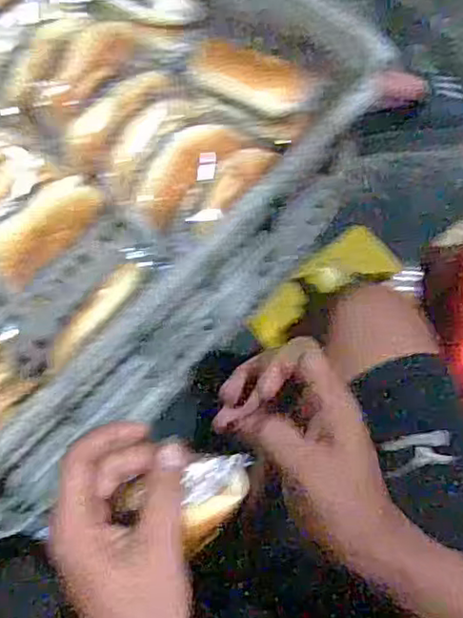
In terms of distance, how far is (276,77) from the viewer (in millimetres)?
682

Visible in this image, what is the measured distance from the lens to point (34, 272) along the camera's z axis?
637 mm

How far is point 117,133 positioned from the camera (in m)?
0.646

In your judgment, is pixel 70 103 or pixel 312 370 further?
pixel 70 103

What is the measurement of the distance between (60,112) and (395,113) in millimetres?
627

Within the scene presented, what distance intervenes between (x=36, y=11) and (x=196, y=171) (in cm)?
26.2

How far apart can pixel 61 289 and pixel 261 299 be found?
0.266 meters

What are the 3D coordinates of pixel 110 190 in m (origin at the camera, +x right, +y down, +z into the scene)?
(-0.125, -0.123, 0.651)

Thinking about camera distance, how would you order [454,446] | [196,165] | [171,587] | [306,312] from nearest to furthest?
[171,587] < [454,446] < [196,165] < [306,312]

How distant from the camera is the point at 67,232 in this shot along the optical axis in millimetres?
646

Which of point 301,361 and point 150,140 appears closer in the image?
point 301,361

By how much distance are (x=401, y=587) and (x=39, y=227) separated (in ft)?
1.524

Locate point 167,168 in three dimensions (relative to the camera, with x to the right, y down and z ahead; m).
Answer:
(-0.065, -0.142, 0.641)

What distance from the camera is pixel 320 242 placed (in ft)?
3.117

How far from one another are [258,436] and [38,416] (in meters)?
0.244

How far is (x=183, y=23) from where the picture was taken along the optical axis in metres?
0.726

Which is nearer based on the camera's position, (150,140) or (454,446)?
(454,446)

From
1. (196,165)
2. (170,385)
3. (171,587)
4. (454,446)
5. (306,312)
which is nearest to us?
(171,587)

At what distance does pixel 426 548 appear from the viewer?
0.357 meters

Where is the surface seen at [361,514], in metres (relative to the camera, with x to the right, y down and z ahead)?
(0.071, 0.112, 0.350)

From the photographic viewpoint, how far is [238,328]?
807mm

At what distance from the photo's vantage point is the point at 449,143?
1083mm

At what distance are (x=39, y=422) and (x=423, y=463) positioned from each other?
12.41 inches
